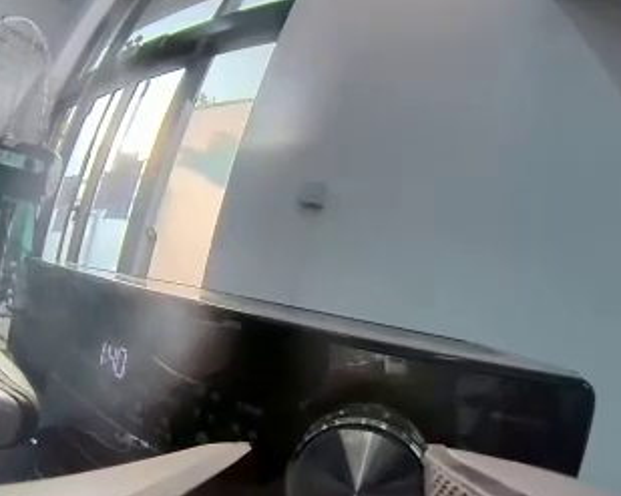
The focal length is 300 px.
Depth-wise, the spot at (437, 37) or the spot at (153, 432): which comes first? It's the spot at (153, 432).
Does the spot at (565, 390) lie farther from the camera than the spot at (141, 199)? Reply YES or NO. NO
What's the range from the camera to the spot at (597, 175)? In meters, please. That's 0.740 m.
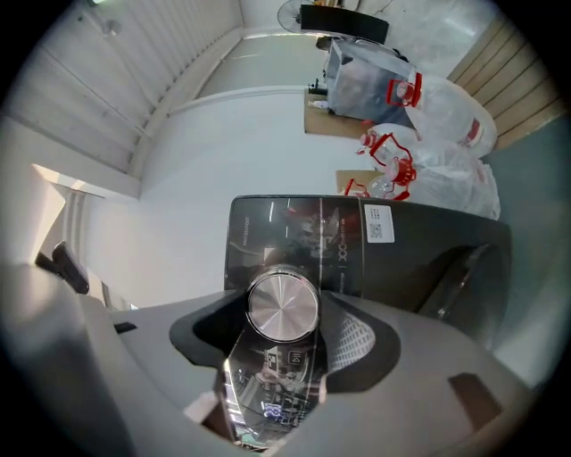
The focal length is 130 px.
Depth-wise, the spot at (320, 245) or the spot at (287, 101): which comes first? It's the spot at (320, 245).
What's the range from the camera to the spot at (227, 162)? In meters, please. That's 0.986 m.
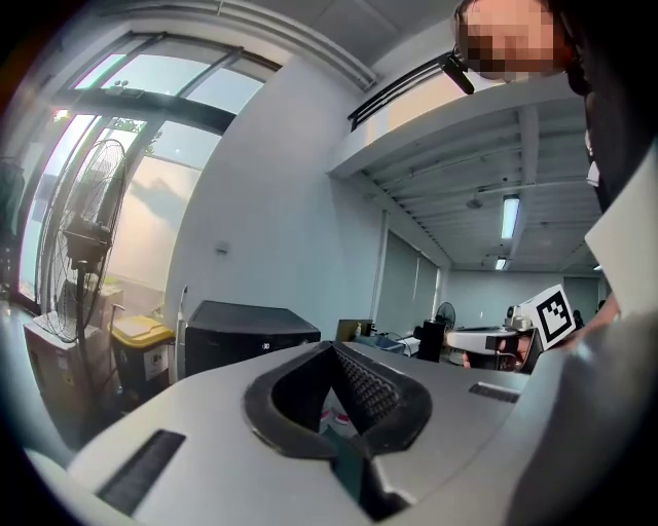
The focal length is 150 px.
Depth-wise, the spot at (365, 195) or the spot at (277, 230): which comes first? It's the spot at (277, 230).
What's the range from the camera to the spot at (425, 263)? In meters, please. That's 3.954 m.
